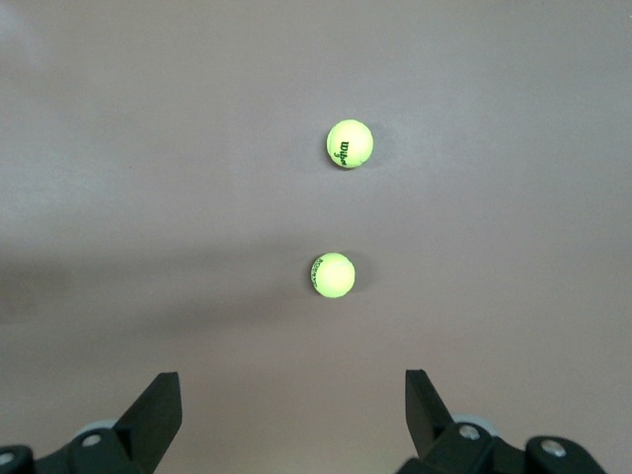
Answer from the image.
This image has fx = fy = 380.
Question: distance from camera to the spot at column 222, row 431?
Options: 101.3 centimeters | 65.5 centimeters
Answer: 65.5 centimeters

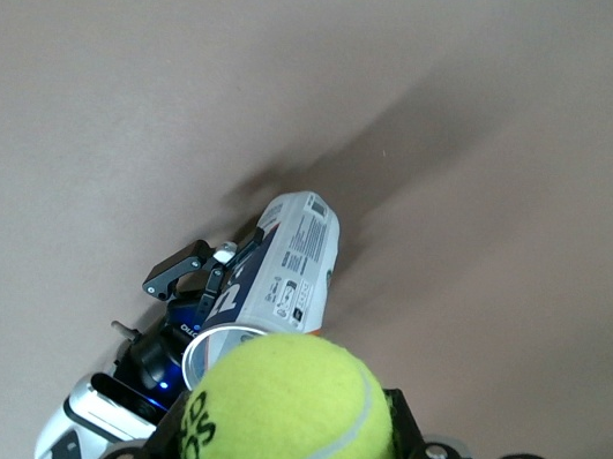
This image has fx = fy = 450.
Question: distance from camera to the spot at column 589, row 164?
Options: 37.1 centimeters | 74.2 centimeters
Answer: 37.1 centimeters

